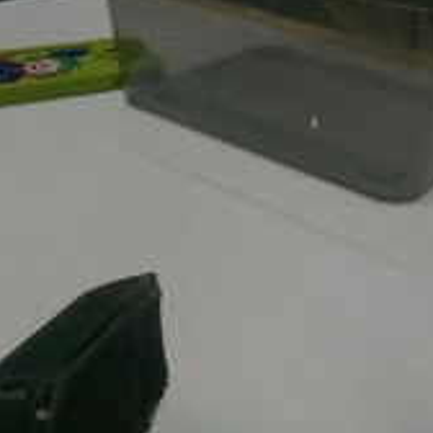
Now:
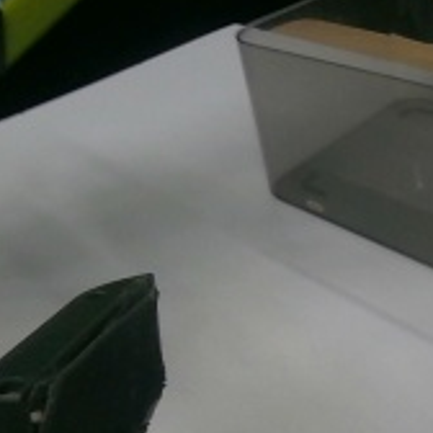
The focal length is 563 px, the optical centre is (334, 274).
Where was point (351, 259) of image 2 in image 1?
[197, 150]
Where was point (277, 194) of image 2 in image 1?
[131, 102]
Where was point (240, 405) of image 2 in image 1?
[79, 243]
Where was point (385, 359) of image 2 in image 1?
[216, 214]
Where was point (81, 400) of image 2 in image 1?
on the gripper
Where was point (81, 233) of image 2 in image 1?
out of view
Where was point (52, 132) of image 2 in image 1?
out of view
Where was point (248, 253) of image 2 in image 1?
[100, 142]
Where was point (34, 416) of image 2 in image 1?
on the gripper
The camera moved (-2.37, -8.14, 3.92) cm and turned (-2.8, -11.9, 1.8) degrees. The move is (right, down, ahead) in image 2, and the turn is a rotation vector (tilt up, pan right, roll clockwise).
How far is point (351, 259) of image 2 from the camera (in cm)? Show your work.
In image 1: (197, 150)
Lens distortion: small
Without the rotation = (197, 150) rotated by (2.8, 11.9, -1.8) degrees = (312, 127)
Disparity in y = 127 - 259 = -132 px
Pixels from centre = 127 - 274 = -147 px
Depth = (focal length * move down - pixels from centre * move ahead) / disparity = (563 * (-8.14) - (-147) * 3.92) / (-132) = (-4582.82 - (-576.24)) / (-132) = -4006.58 / (-132) = 30.4 cm
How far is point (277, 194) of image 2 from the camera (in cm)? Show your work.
In image 1: (131, 102)
Lens distortion: small
Without the rotation = (131, 102) rotated by (2.8, 11.9, -1.8) degrees = (248, 86)
Disparity in y = 86 - 194 = -108 px
Pixels from centre = 86 - 274 = -188 px
Depth = (focal length * move down - pixels from centre * move ahead) / disparity = (563 * (-8.14) - (-188) * 3.92) / (-108) = (-4582.82 - (-736.96)) / (-108) = -3845.86 / (-108) = 35.6 cm
